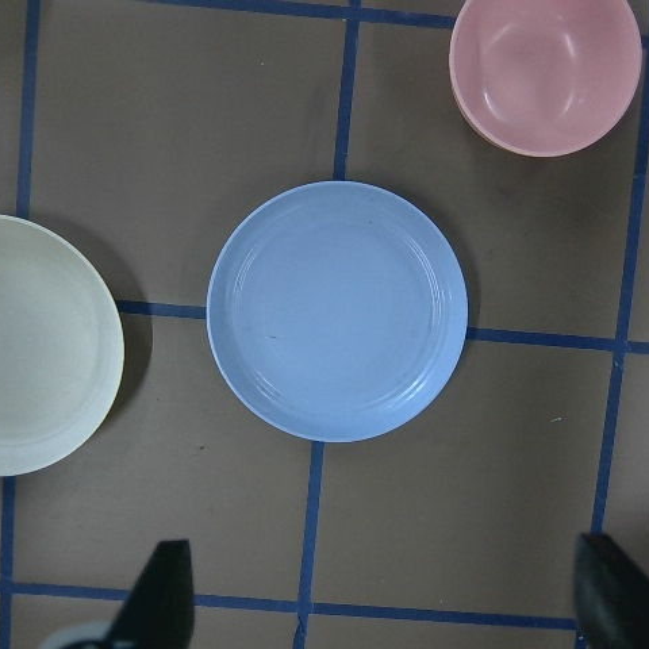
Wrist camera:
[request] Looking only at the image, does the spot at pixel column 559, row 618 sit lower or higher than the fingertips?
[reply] lower
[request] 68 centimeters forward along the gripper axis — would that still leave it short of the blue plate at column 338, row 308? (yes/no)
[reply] no
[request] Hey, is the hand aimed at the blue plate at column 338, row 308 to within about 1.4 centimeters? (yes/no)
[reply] no
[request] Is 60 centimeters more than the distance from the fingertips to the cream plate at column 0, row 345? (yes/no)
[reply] yes
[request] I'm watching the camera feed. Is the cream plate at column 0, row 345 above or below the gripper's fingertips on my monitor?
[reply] above
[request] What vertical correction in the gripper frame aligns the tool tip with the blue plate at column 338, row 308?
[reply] up by 3.2 centimeters
